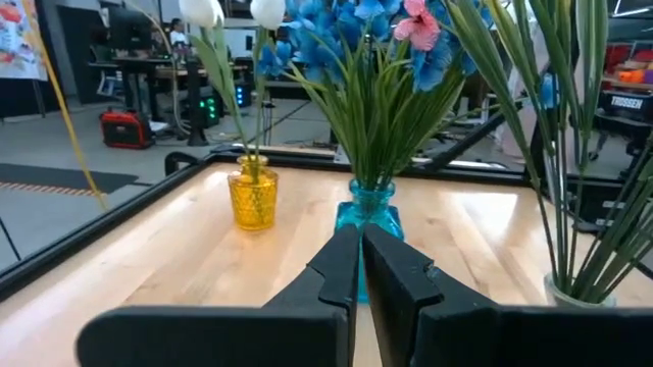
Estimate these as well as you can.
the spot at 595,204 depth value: 0.719m
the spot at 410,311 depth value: 0.063m
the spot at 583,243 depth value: 0.502m
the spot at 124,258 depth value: 0.412m
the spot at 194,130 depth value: 4.394m
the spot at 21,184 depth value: 2.849m
